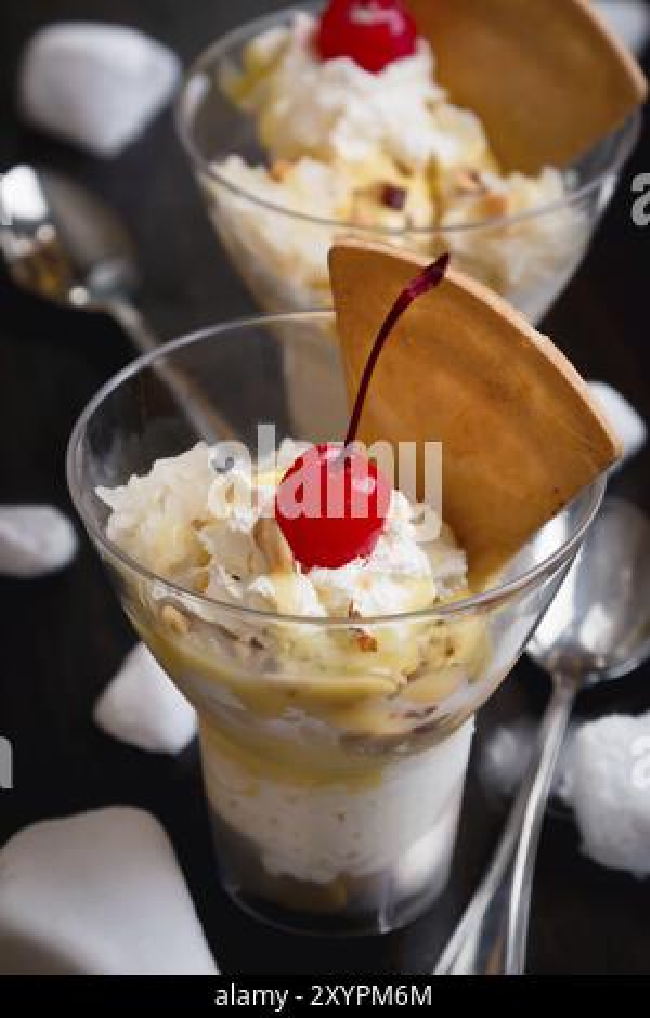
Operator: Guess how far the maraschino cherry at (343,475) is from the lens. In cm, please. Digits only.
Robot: 42.6
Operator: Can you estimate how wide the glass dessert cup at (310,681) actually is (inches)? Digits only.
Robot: 3.0
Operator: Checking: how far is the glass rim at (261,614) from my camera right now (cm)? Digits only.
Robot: 41.5
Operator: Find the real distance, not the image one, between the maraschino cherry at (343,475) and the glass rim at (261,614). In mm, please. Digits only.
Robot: 27
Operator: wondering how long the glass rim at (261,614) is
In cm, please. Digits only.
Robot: 7.7
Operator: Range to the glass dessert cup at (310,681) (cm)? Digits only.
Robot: 42.1
